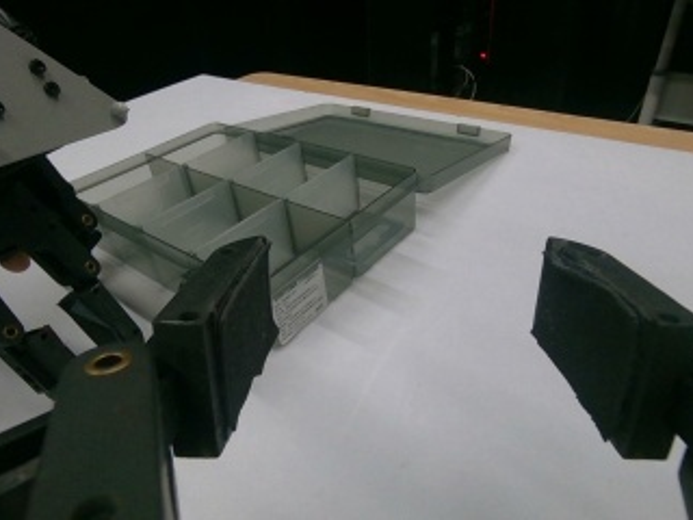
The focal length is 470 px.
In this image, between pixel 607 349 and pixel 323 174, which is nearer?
pixel 607 349

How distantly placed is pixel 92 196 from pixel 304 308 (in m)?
0.188

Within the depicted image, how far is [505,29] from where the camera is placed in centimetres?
161.9

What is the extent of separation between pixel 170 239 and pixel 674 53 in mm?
1635

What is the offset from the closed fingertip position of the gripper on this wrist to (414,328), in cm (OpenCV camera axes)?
(2.0, 2.7, 11.9)

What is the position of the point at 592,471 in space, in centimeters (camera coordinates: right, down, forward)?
(8.8, 7.6, 16.4)

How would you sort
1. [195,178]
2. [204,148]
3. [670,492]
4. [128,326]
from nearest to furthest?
[670,492], [128,326], [195,178], [204,148]

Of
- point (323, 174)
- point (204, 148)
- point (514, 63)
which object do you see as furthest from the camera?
point (514, 63)

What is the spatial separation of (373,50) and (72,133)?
1.626m

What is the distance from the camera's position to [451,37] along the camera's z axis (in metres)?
1.760

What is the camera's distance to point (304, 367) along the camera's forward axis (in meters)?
0.218

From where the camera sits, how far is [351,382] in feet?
0.684

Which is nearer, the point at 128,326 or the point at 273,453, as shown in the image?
the point at 273,453

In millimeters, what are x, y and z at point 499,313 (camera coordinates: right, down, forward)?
(76, 27, 232)

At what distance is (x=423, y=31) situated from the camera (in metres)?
1.588

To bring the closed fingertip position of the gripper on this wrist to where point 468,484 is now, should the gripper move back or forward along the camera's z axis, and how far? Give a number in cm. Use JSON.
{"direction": "forward", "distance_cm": 5.4}

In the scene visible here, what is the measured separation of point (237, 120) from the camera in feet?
1.658

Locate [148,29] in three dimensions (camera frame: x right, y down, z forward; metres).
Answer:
(-0.446, -0.521, 1.076)

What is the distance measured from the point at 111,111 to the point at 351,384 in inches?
5.72

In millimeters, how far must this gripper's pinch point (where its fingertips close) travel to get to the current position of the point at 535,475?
104

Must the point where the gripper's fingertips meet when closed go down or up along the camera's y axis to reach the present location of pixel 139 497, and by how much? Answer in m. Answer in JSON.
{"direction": "down", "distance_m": 0.018}

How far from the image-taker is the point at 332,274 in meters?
0.241

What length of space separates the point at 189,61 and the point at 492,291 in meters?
1.154

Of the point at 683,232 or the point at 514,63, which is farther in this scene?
the point at 514,63

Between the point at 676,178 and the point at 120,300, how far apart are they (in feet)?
1.213

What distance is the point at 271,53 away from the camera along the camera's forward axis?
53.33 inches

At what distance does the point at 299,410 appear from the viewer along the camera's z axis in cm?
20.0
